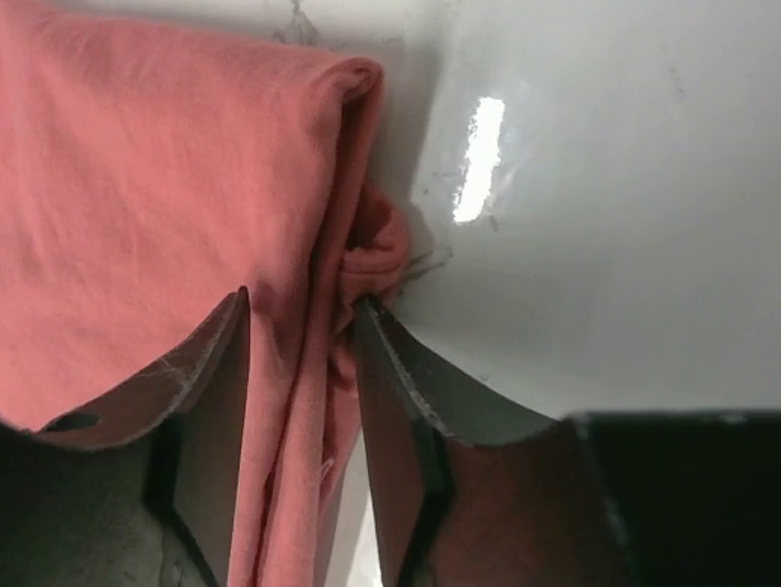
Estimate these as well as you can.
Counting only the direction the gripper points, the pink cloth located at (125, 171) is ahead of the jaw tips by 0.041 m.
With respect to the gripper tips, the lateral displacement of the pink cloth is 0.050 m left.
